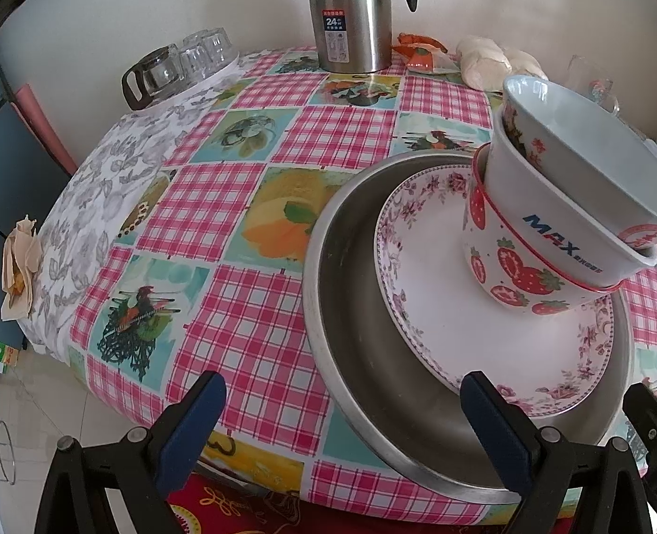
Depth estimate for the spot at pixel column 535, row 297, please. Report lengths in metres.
0.119m.
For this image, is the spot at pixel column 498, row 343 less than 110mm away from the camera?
No.
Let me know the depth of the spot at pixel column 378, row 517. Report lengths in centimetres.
14.0cm.
